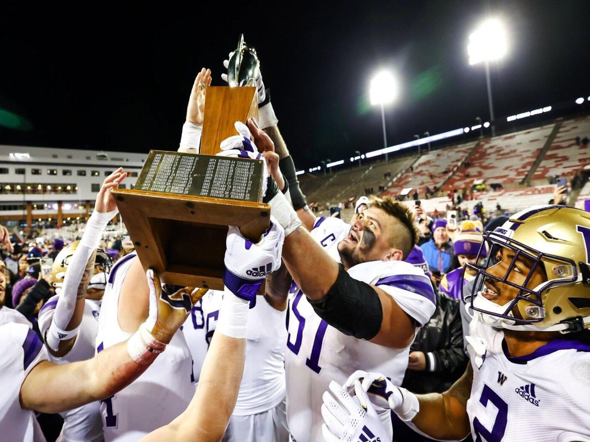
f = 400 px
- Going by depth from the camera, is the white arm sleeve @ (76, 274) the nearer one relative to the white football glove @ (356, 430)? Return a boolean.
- false
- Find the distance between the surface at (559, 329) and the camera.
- 0.736 m
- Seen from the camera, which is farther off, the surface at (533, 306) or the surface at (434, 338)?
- the surface at (434, 338)
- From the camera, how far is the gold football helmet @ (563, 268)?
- 0.758 m
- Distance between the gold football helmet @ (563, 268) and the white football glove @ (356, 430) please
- 0.493 m
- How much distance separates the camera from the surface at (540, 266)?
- 0.782 m
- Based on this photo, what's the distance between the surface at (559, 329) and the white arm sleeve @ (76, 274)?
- 1.034 m
